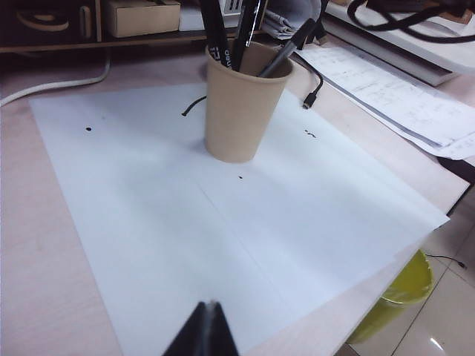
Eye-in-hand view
Query: How far sideways, vertically and forward or back is the cup at (239,104) from the tool tip in meters? Count right and up and forward as positive.
Result: +0.004, +0.001, +0.202
